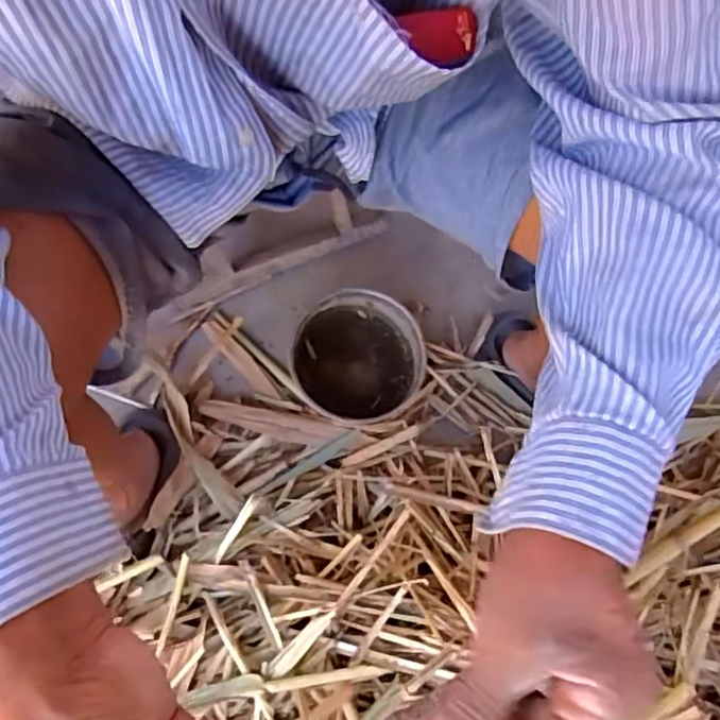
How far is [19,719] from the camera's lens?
236mm

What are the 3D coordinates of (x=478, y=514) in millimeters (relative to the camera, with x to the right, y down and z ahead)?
(130, 170, 725)

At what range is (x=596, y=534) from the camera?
286mm

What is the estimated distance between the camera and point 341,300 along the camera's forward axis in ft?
2.643

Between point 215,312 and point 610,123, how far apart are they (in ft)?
2.000

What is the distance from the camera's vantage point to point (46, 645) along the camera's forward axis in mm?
259

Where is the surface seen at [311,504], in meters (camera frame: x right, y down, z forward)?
(-0.055, 0.165, 0.752)

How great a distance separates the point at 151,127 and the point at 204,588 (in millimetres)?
525

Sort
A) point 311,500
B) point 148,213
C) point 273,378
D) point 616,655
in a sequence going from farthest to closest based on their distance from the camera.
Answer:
point 273,378 → point 311,500 → point 148,213 → point 616,655

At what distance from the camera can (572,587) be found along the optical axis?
0.272 metres

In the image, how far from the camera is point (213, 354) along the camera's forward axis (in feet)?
2.754

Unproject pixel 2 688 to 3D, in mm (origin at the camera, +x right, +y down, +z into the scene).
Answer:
(-131, 121, 242)

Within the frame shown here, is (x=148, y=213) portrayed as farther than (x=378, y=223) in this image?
No

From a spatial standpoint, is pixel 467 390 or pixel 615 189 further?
pixel 467 390

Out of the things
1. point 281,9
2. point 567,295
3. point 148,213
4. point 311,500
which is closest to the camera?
point 281,9

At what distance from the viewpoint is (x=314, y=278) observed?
87.7 centimetres

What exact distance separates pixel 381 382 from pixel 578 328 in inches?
19.71

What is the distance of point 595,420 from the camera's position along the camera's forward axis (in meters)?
0.303

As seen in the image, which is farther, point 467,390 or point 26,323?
point 467,390

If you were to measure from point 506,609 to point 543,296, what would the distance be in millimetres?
174

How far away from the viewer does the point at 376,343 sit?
852 millimetres

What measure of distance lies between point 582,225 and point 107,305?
321mm

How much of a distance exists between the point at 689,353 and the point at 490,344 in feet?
1.768
